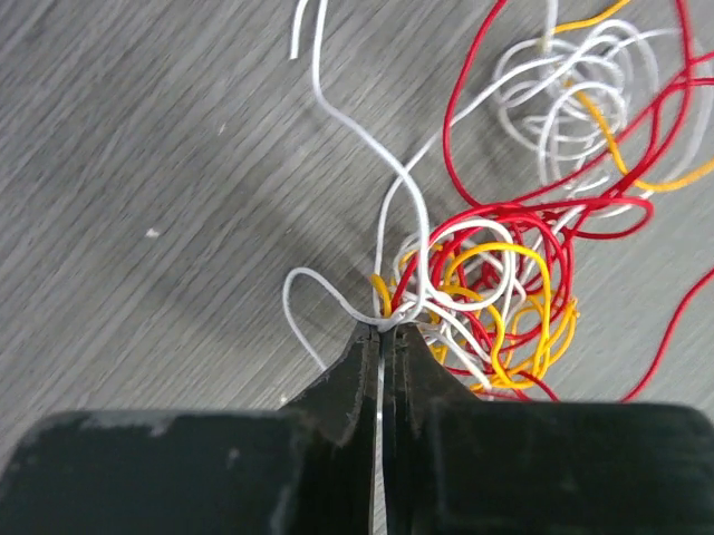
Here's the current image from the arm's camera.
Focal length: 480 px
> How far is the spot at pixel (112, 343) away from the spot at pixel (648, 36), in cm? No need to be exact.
20 centimeters
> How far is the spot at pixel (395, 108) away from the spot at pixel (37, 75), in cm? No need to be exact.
9 centimeters
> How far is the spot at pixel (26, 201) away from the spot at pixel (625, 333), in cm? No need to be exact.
22 centimeters
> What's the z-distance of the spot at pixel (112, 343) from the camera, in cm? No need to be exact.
15 centimeters
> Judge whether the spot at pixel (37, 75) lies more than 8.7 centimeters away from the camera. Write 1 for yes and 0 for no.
1
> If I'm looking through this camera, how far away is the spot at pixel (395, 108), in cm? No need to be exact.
15 centimeters
